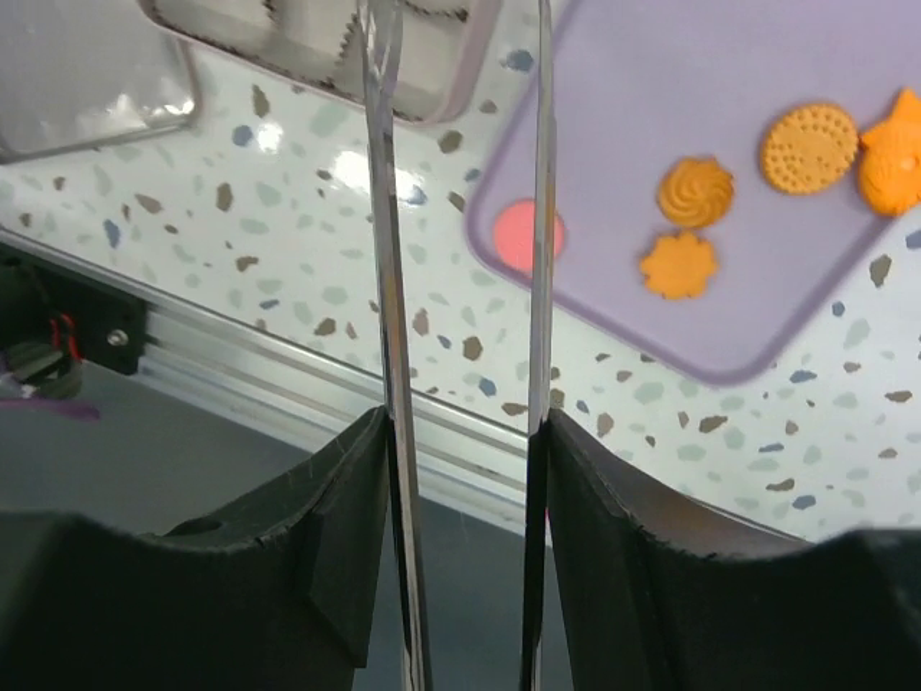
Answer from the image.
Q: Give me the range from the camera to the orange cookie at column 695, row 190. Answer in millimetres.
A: Measured from the camera, the orange cookie at column 695, row 190 is 324 mm away.
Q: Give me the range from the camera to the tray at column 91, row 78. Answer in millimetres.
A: Measured from the camera, the tray at column 91, row 78 is 373 mm away.
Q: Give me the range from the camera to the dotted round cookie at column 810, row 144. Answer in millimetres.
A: Measured from the camera, the dotted round cookie at column 810, row 144 is 305 mm away.
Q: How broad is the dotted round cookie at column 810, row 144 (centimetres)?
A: To grasp the dotted round cookie at column 810, row 144, the gripper must open about 4.9 cm.
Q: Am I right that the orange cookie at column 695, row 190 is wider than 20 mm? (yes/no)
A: yes
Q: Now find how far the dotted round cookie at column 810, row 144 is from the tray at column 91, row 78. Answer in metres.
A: Straight-line distance, the tray at column 91, row 78 to the dotted round cookie at column 810, row 144: 0.449 m.
